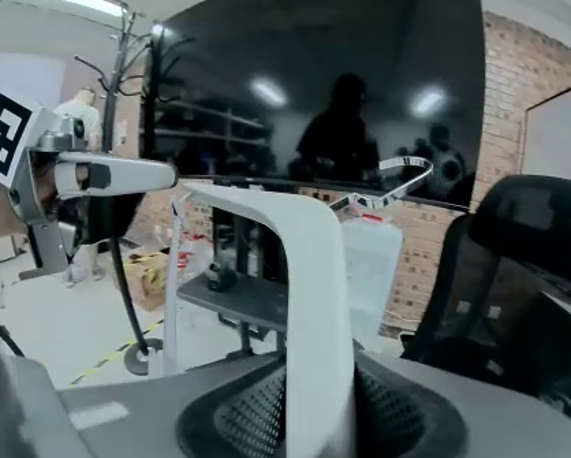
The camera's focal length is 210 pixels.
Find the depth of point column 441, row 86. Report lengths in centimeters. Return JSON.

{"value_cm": 33.8}

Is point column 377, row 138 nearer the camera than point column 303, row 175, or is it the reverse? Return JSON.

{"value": "point column 377, row 138"}

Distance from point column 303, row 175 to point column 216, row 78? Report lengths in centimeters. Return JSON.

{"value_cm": 45.2}

